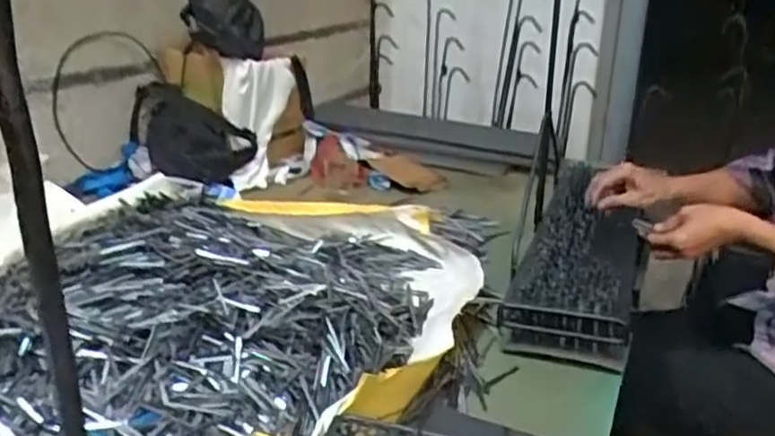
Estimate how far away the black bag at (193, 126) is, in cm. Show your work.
Edges: (136, 89), (253, 159)
Real size ≈ 28.4 cm
Size in pixels = √((253 - 136)² + (159 - 89)²) = 136 px
Focal length ≈ 700 px
Distance from the camera = focal length · real size / size in pixels = 700 · 28.4 / 136 = 146.2 cm
